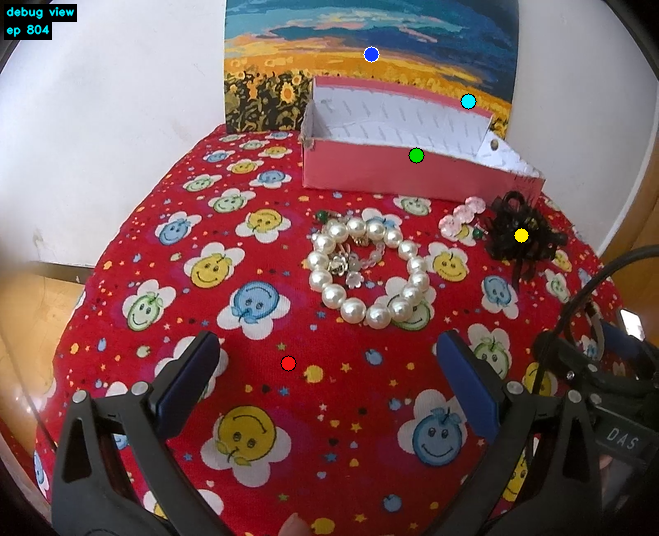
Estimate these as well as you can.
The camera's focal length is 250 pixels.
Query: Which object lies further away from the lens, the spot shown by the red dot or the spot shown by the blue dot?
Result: spot shown by the blue dot
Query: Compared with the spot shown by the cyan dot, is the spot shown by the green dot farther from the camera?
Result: Nope
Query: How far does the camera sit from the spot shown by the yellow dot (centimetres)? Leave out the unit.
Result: 14.9
